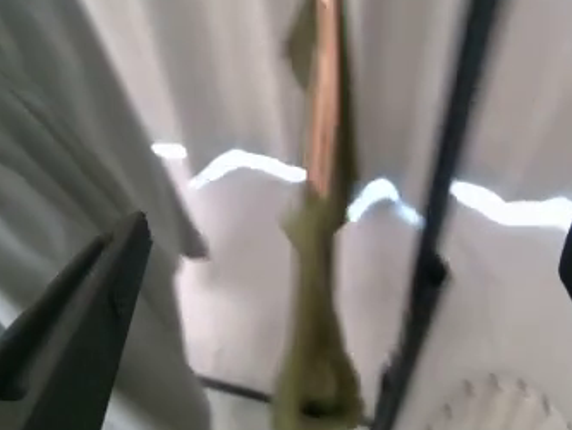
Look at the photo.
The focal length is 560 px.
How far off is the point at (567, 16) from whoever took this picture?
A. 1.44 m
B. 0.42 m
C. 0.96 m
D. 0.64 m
C.
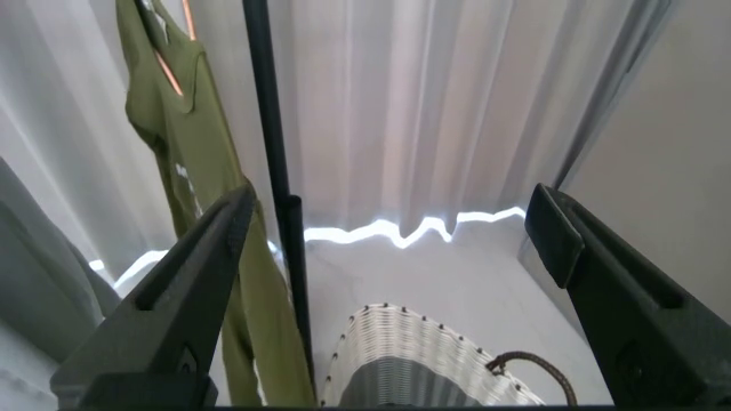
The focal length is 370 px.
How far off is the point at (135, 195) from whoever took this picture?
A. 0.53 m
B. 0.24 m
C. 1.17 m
C.
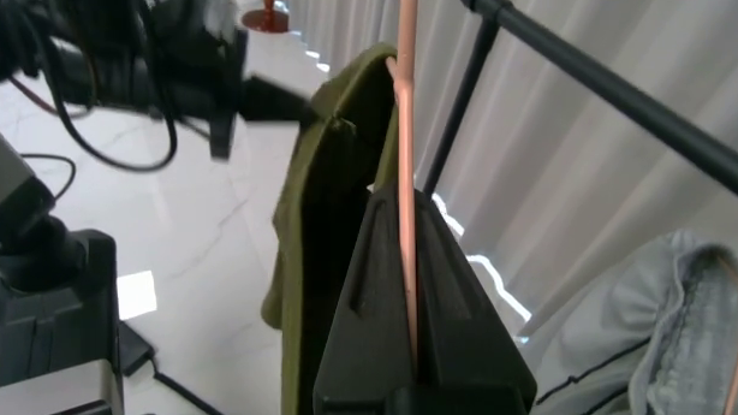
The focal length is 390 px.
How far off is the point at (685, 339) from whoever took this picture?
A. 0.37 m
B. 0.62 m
A.
